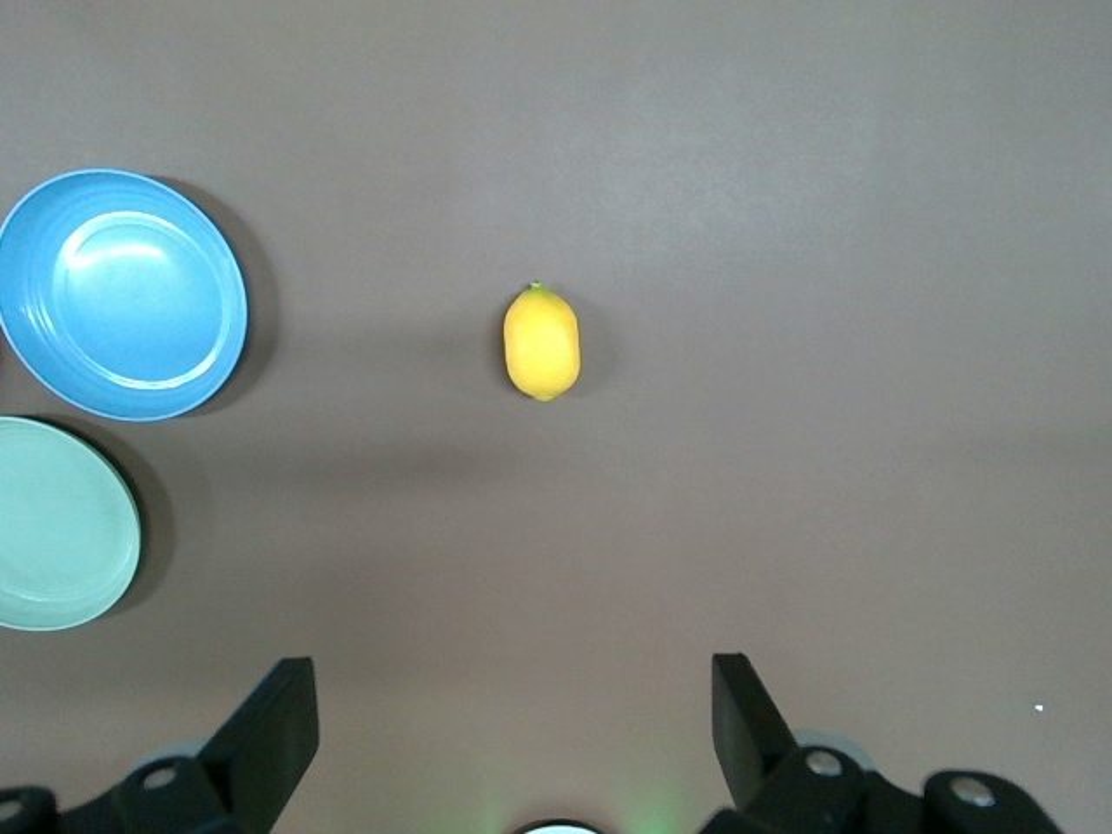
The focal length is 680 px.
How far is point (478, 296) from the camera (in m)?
0.559
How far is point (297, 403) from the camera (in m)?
0.579
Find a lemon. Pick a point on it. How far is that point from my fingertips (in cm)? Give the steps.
Where the fingertips would meet: pixel (515, 664), depth ~ 16.4 cm
Lemon: pixel (542, 339), depth ~ 50.8 cm
Ahead = object depth - fingertip depth = 50.8 - 16.4 = 34.4 cm
Right of the fingertips ~ -0.2 cm
Down from the fingertips ~ -12.0 cm
Straight-line distance = sqrt(ahead**2 + right**2 + down**2) = sqrt(34.4**2 + (-0.2)**2 + (-12.0)**2) = 36.4 cm
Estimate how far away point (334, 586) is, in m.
0.620
